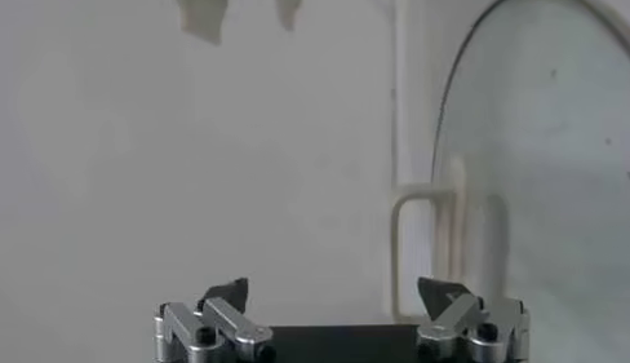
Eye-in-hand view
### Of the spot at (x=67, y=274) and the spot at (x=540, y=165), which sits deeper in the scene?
Of the spot at (x=67, y=274) and the spot at (x=540, y=165), the camera is farther from the spot at (x=67, y=274).

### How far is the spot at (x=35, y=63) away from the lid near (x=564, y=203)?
The distance from the spot at (x=35, y=63) to the lid near (x=564, y=203) is 682 millimetres.

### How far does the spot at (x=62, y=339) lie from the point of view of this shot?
Along the camera's viewing axis, the spot at (x=62, y=339) is 657 millimetres out.

